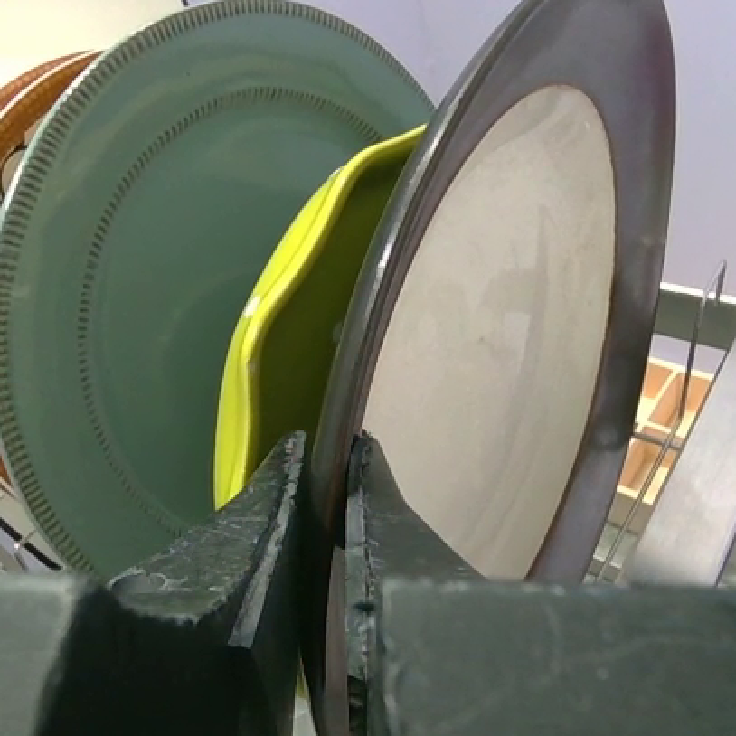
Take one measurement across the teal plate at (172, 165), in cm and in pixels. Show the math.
True span ≈ 17.7 cm
Opposite edges: (25, 502), (298, 4)
Span in the image = sqrt((298 - 25)^2 + (502 - 4)^2) = 568 px
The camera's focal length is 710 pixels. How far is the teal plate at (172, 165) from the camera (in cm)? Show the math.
Distance from the camera = focal length * true span / span in the image = 710 * 17.7 / 568 = 22.1 cm
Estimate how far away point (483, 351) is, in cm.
20.5
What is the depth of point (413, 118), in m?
0.28
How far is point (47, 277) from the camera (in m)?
0.19
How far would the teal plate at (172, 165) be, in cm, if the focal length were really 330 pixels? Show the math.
Distance from the camera = focal length * true span / span in the image = 330 * 17.7 / 568 = 10.3 cm
